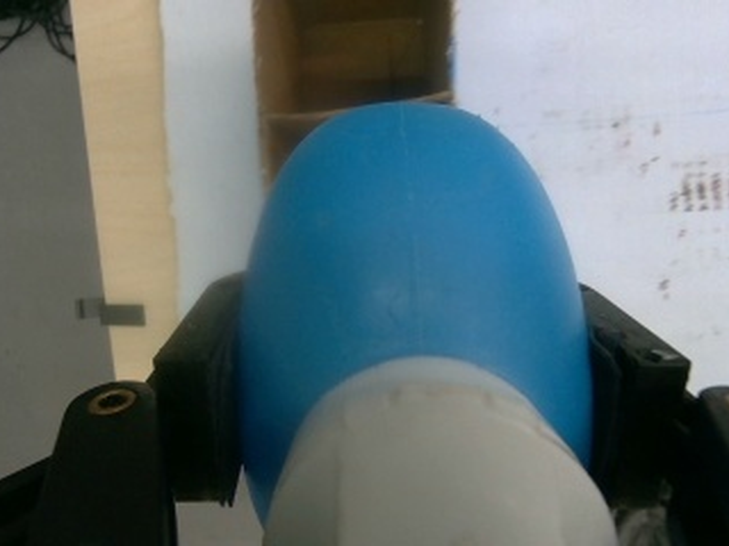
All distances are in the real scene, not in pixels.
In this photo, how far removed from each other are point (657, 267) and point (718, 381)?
0.113 m

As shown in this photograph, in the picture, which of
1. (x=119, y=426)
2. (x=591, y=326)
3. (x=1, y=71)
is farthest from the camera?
(x=1, y=71)

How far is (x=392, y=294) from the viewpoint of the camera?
0.240 feet

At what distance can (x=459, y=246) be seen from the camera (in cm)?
7.7

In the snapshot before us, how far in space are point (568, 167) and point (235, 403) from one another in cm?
39.0

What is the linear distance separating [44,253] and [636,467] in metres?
1.316

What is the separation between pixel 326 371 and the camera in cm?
7.2

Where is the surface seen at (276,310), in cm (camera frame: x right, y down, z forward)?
(-1.4, 0.6, 7.8)

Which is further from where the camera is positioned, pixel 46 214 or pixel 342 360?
pixel 46 214

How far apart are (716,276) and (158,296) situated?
1.593ft

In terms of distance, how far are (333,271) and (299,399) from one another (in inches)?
0.78

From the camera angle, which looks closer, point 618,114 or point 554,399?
point 554,399

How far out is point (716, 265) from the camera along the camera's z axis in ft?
1.357

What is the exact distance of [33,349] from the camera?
3.814 feet

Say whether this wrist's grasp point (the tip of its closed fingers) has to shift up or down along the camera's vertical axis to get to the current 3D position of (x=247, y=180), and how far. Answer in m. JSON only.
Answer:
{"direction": "up", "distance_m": 0.089}

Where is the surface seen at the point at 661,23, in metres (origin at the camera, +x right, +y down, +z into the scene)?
(0.229, -0.193, 0.389)

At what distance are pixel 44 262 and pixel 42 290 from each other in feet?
0.219

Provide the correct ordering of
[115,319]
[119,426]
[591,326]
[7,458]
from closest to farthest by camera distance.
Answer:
[119,426], [591,326], [115,319], [7,458]

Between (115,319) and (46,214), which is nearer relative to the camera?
(115,319)

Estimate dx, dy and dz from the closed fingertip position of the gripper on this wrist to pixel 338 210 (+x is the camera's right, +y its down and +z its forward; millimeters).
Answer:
(-9, -18, -35)

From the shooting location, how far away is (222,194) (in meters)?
0.433

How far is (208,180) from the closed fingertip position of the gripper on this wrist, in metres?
0.360

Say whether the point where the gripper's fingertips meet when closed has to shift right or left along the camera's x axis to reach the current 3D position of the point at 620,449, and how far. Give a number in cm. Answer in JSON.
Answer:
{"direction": "right", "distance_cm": 3.5}

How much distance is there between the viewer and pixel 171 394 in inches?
2.84

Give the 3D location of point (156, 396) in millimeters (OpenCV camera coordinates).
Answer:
(-30, 18, 70)

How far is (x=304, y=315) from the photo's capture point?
75 mm

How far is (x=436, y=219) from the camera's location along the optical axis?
7.8cm
